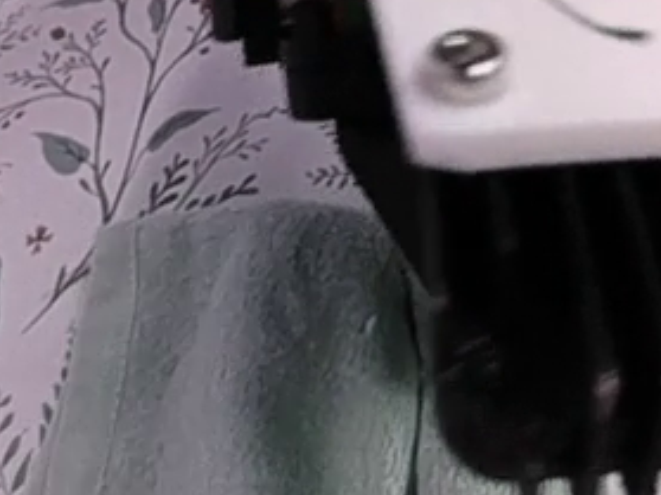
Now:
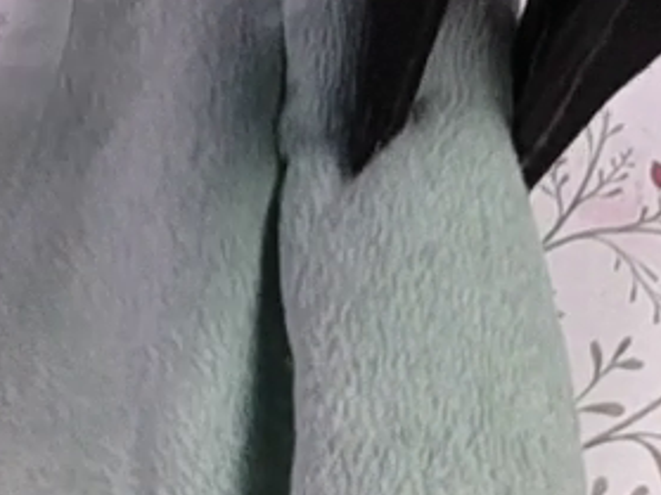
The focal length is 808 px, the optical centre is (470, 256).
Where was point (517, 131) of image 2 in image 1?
moved
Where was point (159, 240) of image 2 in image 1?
out of view
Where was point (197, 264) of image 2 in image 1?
out of view
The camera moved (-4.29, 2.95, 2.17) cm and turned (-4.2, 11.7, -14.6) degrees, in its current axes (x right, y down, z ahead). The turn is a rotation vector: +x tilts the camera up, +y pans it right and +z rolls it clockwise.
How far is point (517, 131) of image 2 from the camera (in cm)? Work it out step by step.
Match in image 1: it moved, so can't triangulate
Estimated depth ≈ 14.1 cm
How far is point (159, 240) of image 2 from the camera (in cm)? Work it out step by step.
Match in image 1: out of view, so can't triangulate
Estimated depth ≈ 13.6 cm
